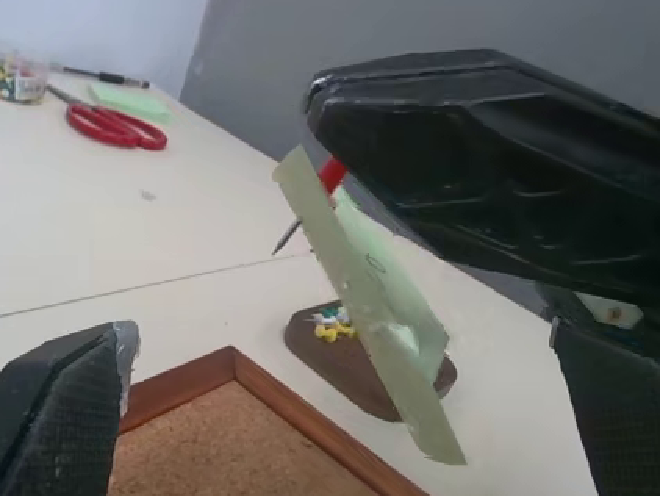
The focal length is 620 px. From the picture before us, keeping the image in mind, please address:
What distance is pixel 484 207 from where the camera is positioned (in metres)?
0.095

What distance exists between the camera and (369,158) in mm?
92

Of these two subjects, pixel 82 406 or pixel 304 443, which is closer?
pixel 82 406

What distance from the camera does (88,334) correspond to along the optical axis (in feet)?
0.291

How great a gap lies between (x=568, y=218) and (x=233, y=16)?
2.773 feet

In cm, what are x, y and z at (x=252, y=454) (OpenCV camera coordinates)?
(-3.1, 8.2, 23.8)

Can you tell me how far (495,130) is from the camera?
88 millimetres

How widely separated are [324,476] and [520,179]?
0.607 ft

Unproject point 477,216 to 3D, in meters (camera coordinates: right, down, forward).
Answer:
(0.023, -0.005, 0.096)

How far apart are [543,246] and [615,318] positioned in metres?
0.028

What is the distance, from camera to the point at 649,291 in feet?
0.335

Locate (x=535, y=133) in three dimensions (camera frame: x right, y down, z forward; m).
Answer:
(0.029, -0.016, 0.090)

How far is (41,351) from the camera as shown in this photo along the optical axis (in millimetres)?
79

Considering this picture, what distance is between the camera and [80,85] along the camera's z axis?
0.691 m

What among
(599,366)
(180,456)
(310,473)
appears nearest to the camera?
(599,366)

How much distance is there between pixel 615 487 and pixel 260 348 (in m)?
0.271

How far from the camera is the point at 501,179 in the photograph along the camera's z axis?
3.62 inches

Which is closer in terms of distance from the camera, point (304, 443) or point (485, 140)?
point (485, 140)

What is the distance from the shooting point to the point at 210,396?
0.262 m

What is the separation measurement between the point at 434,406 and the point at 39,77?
1.831 feet

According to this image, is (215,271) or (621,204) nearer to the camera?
(621,204)

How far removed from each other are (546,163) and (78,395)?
7.1 cm

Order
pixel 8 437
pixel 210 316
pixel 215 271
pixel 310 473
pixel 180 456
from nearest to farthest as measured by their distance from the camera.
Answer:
pixel 8 437 < pixel 180 456 < pixel 310 473 < pixel 210 316 < pixel 215 271
